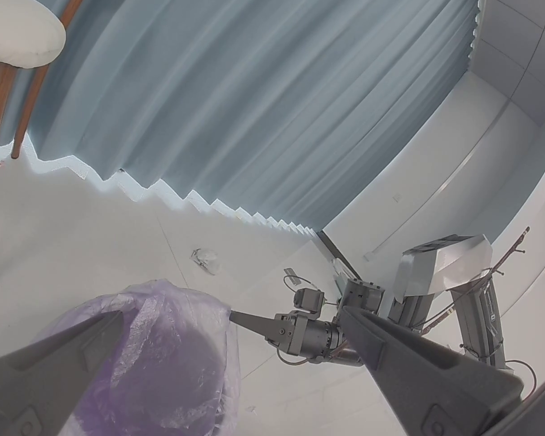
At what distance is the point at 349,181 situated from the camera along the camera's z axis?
2168 mm

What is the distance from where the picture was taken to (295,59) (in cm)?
78.2

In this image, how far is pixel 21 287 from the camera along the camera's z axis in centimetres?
28.6

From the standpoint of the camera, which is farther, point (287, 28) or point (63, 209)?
point (287, 28)

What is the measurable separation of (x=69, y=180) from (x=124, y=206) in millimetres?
206

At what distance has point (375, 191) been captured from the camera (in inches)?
104.03

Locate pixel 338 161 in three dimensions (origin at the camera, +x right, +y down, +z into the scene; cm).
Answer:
(48.9, -40.8, 168.6)

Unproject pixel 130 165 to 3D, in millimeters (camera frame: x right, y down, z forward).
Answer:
(-534, -195, 758)

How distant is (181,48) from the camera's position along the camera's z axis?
1.655 ft

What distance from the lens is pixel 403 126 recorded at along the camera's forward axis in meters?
1.988

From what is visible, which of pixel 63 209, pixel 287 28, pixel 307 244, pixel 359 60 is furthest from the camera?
pixel 307 244

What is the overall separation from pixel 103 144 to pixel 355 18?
1155mm

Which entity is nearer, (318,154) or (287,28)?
(287,28)

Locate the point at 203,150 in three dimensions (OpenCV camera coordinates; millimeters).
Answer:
(-279, -277, 904)

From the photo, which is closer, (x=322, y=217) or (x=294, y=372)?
(x=294, y=372)

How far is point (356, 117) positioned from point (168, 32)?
3.979 feet

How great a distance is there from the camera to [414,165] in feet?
8.088

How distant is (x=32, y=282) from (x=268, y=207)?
1.423 metres

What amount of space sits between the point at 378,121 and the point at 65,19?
71.70 inches

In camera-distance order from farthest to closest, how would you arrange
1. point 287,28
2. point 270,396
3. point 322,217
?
point 322,217
point 287,28
point 270,396

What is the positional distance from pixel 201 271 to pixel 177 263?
4.14 inches

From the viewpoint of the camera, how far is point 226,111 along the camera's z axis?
84.7 cm

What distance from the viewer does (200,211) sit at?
109.8 centimetres
